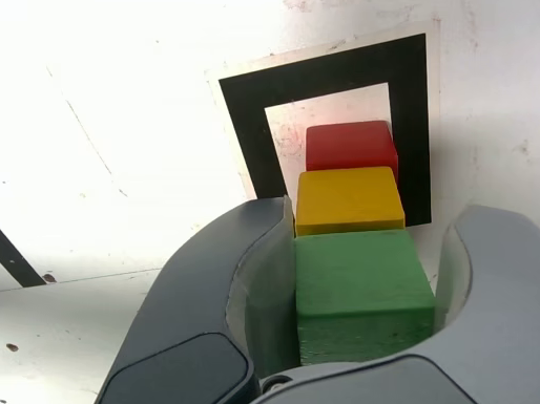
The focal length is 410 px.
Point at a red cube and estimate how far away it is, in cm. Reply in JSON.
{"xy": [355, 144], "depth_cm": 19.1}
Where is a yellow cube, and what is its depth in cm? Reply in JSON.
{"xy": [357, 199], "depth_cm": 15.9}
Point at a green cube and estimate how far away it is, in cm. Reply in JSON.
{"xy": [365, 297], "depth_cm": 12.0}
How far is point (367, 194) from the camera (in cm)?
16.1
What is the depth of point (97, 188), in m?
0.240
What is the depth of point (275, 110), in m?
0.207
